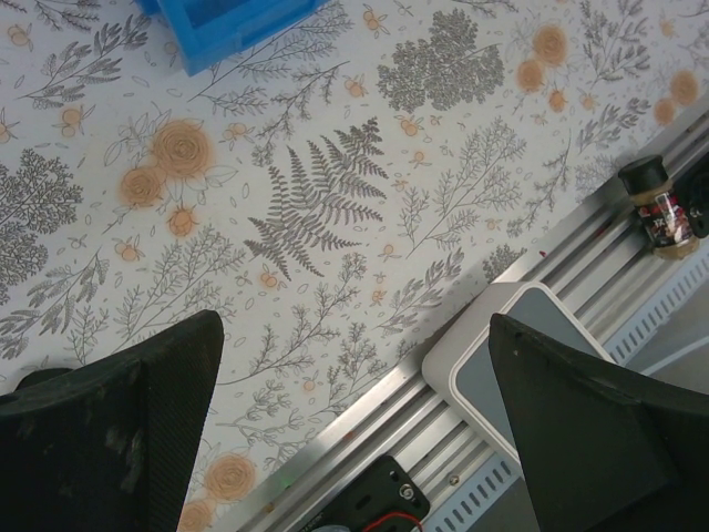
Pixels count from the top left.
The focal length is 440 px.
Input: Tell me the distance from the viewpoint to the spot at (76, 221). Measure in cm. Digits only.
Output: 31.8
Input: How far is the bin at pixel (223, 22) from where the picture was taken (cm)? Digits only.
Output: 29.0
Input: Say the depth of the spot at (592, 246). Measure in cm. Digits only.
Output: 45.1
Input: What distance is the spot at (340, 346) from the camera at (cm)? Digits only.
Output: 37.6
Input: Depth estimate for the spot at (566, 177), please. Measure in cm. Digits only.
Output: 43.7
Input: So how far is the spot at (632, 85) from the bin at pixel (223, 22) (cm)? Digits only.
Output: 42.2
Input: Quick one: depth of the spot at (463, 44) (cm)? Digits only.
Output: 40.1
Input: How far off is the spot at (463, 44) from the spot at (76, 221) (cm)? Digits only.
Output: 36.3
